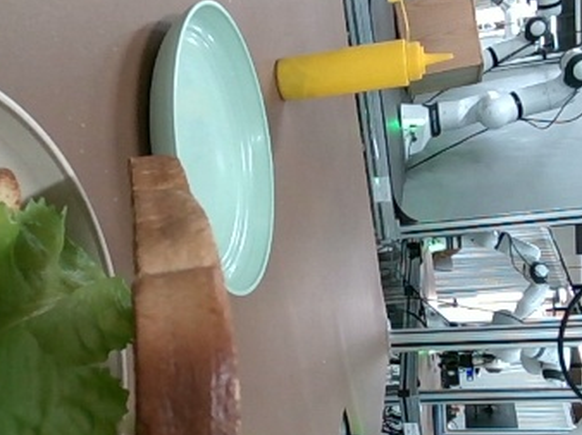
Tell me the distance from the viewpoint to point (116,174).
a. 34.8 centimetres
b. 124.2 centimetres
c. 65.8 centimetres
a. 34.8 centimetres
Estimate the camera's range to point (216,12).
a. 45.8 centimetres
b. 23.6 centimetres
a. 45.8 centimetres
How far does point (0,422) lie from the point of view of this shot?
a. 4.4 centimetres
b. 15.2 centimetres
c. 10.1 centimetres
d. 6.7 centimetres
b. 15.2 centimetres
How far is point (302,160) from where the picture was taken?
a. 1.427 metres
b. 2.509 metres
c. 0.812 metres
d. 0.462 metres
c. 0.812 metres
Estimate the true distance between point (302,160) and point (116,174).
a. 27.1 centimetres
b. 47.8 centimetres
b. 47.8 centimetres
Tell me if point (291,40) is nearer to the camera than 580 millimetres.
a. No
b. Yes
a. No
